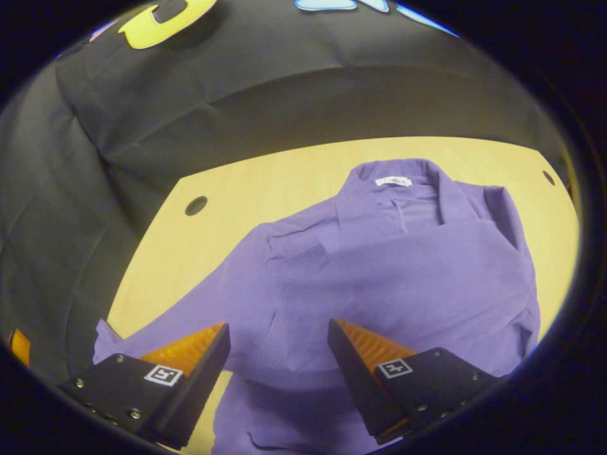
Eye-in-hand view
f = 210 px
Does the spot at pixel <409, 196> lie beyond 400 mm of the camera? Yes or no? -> No
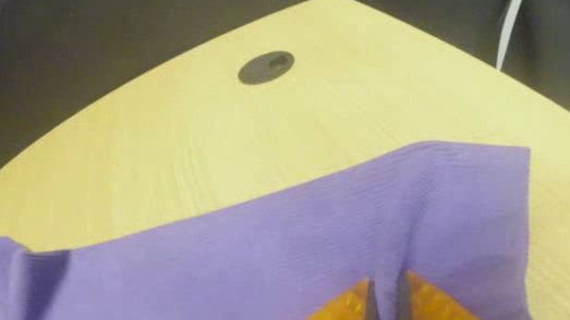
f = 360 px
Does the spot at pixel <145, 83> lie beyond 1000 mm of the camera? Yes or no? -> No
